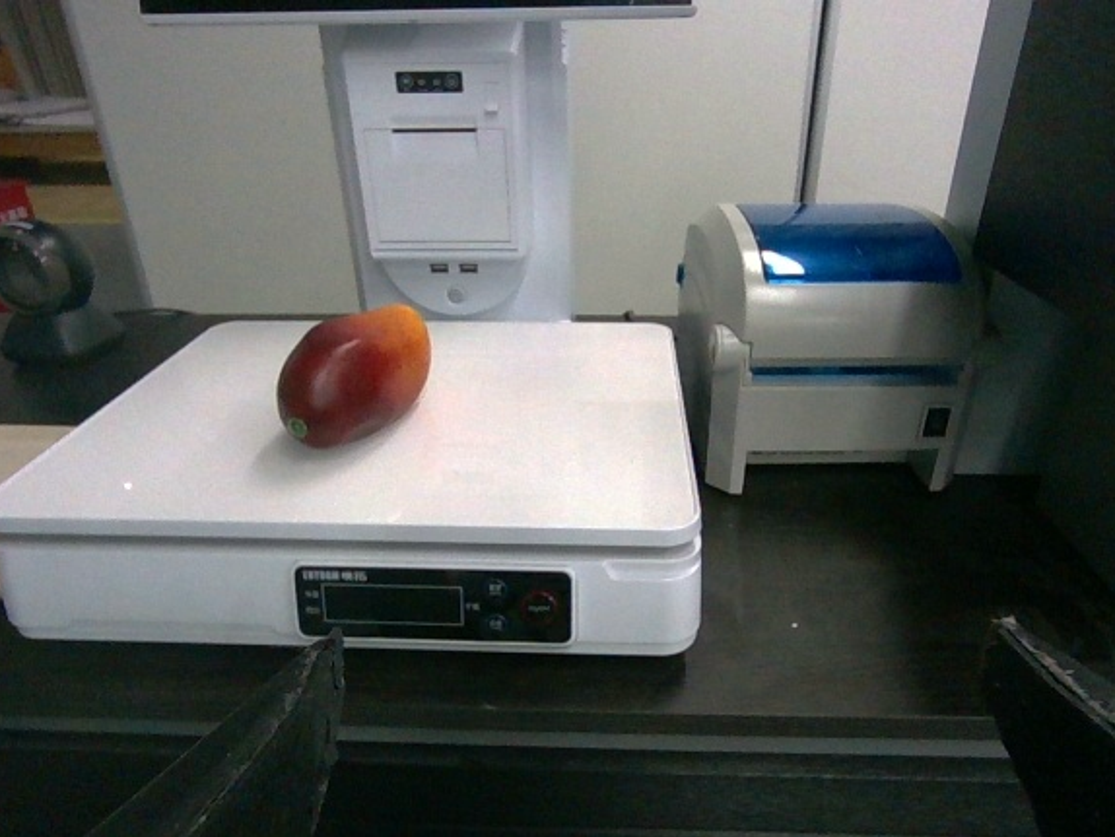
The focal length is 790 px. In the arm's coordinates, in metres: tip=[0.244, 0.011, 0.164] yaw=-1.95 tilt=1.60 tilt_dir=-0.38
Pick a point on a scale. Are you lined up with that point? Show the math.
Scale: at (509, 449)
Where the gripper would land if lowered vertically: below the picture
Error right in the picture ≈ -0.052 m
Error up in the picture ≈ 0.304 m
Picture right, in the arm's axes = (cos(yaw), sin(yaw)) = (cos(-1.95), sin(-1.95)) = (-0.370, -0.929)
Picture up, in the arm's axes = (-sin(yaw), cos(yaw)) = (0.929, -0.370)
Move = error right · picture right + error up · picture up = -0.052 · (-0.370, -0.929) + 0.304 · (0.929, -0.370) = (0.302, -0.064) m
Goal = tip + move = (0.244, 0.011) + (0.302, -0.064) = (0.546, -0.053) m
Distance to move = √(0.302² + (-0.064)²) = 0.309 m
Lined up (within 0.02 m)? 0.309 ≥ 0.02, so no
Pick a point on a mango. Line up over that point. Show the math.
Mango: at (350, 375)
Where the gripper would land if lowered vertically: below the picture
Error right in the picture ≈ -0.132 m
Error up in the picture ≈ 0.301 m
Picture right, in the arm's axes = (cos(yaw), sin(yaw)) = (cos(-1.95), sin(-1.95)) = (-0.370, -0.929)
Picture up, in the arm's axes = (-sin(yaw), cos(yaw)) = (0.929, -0.370)
Move = error right · picture right + error up · picture up = -0.132 · (-0.370, -0.929) + 0.301 · (0.929, -0.370) = (0.328, 0.011) m
Goal = tip + move = (0.244, 0.011) + (0.328, 0.011) = (0.572, 0.022) m
Distance to move = √(0.328² + 0.011²) = 0.328 m
Already lined up (within 0.02 m)? 0.328 ≥ 0.02, so no
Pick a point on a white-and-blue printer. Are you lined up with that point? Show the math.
White-and-blue printer: at (840, 340)
Where the gripper would land if lowered vertically: below the picture
Error right in the picture ≈ 0.146 m
Error up in the picture ≈ 0.398 m
Picture right, in the arm's axes = (cos(yaw), sin(yaw)) = (cos(-1.95), sin(-1.95)) = (-0.370, -0.929)
Picture up, in the arm's axes = (-sin(yaw), cos(yaw)) = (0.929, -0.370)
Move = error right · picture right + error up · picture up = 0.146 · (-0.370, -0.929) + 0.398 · (0.929, -0.370) = (0.316, -0.283) m
Goal = tip + move = (0.244, 0.011) + (0.316, -0.283) = (0.560, -0.272) m
Distance to move = √(0.316² + (-0.283)²) = 0.424 m
Lined up (within 0.02 m)? 0.424 ≥ 0.02, so no
